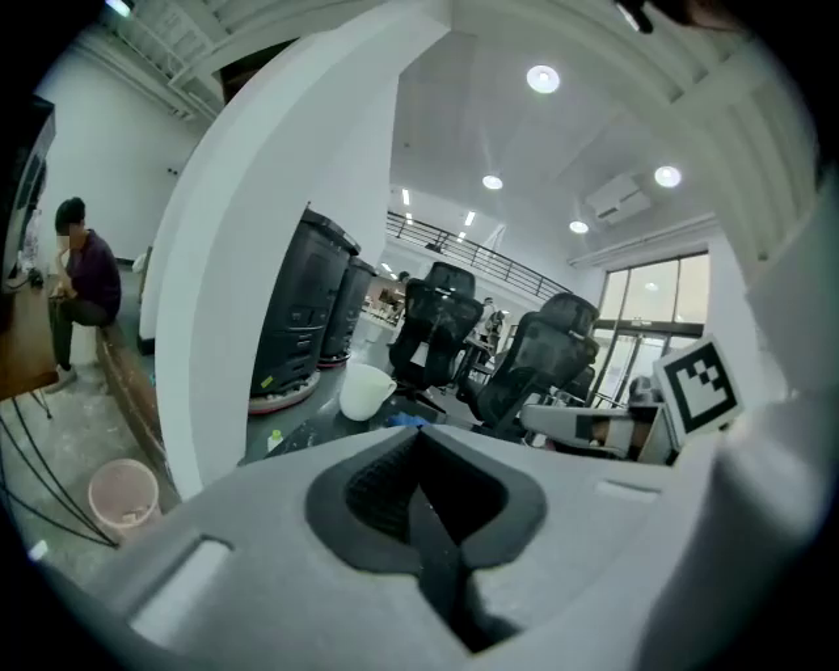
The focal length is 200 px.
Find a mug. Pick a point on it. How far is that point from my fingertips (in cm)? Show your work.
Where the fingertips would meet: at (433, 423), depth ≈ 11.0 cm
Mug: at (365, 391), depth ≈ 30.6 cm
Ahead = object depth − fingertip depth = 30.6 − 11.0 = 19.6 cm
Right of the fingertips ≈ -9.6 cm
Down from the fingertips ≈ 4.1 cm
Total distance = √(ahead² + right² + down²) = √(19.6² + (-9.6)² + 4.1²) = 22.2 cm
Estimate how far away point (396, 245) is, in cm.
577.3
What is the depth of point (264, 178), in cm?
30.7
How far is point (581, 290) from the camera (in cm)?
550.4
